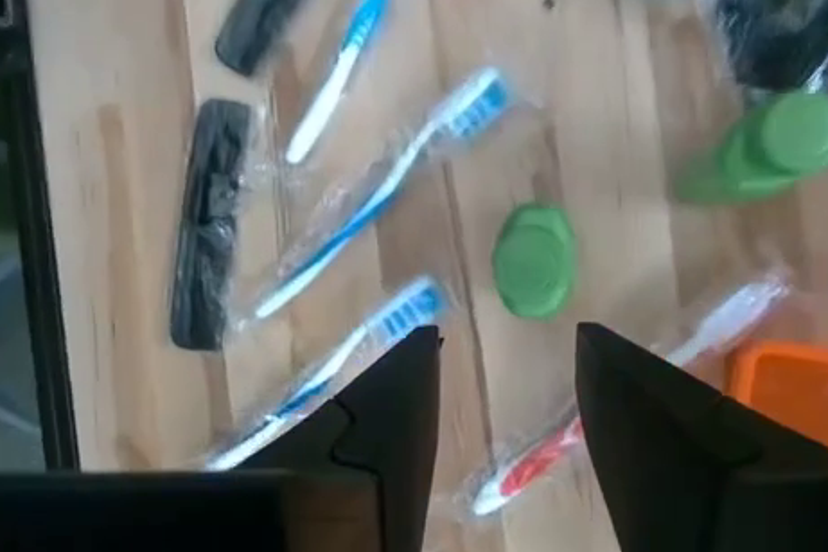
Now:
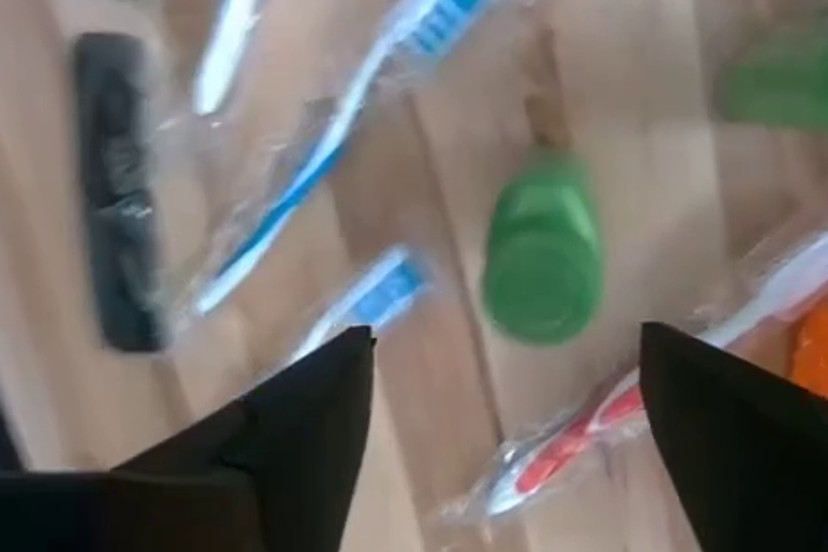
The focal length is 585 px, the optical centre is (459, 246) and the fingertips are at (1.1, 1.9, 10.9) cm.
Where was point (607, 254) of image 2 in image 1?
[588, 301]
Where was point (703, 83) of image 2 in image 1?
[662, 174]
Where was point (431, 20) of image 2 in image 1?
[470, 111]
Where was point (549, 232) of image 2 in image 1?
[540, 230]
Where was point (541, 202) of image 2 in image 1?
[538, 219]
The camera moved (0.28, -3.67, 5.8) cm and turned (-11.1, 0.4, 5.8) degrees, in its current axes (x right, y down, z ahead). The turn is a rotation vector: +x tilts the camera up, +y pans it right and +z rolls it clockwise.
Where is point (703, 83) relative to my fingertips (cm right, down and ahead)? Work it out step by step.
In image 1: (662, 174)
Lens distortion: small
Without the rotation = (662, 174) rotated by (11.1, -0.4, -5.8) degrees = (652, 34)
Disparity in x = 652 - 703 = -51 px
Pixels from centre = 652 - 459 = 193 px
Depth = (focal length * move right - pixels from centre * move ahead) / disparity = (585 * 0.28 - 193 * 5.8) / (-51) = (163.8 - 1119.4) / (-51) = -955.6 / (-51) = 18.7 cm
Right of the camera = (x - centre x) * depth / focal length = (703 - 459) * 18.7 / 585 = 7.8 cm
Down from the camera = (y - centre y) * depth / focal length = (83 - 246) * 18.7 / 585 = -5.2 cm
Offset = (right, down, depth) - fingertips = (7.8, -5.2, 18.7) - (1.1, 1.9, 10.9) = (6.7, -7.1, 7.8) cm
Would closing now pinch that exact spot? no
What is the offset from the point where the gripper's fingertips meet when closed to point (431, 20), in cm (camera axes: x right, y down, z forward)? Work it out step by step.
In image 1: (470, 111)
Lens distortion: small
Without the rotation = (470, 111) rotated by (11.1, -0.4, -5.8) degrees = (446, -16)
Disparity in y = -16 - 20 = -36 px
Pixels from centre = -16 - 246 = -262 px
Depth = (focal length * move down - pixels from centre * move ahead) / disparity = (585 * (-3.67) - (-262) * 5.8) / (-36) = (-2146.95 - (-1519.6)) / (-36) = -627.35 / (-36) = 17.4 cm
Right of the camera = (x - centre x) * depth / focal length = (431 - 459) * 17.4 / 585 = -0.8 cm
Down from the camera = (y - centre y) * depth / focal length = (20 - 246) * 17.4 / 585 = -6.7 cm
Offset = (right, down, depth) - fingertips = (-0.8, -6.7, 17.4) - (1.1, 1.9, 10.9) = (-1.9, -8.6, 6.5) cm
Would closing now pinch that exact spot? no
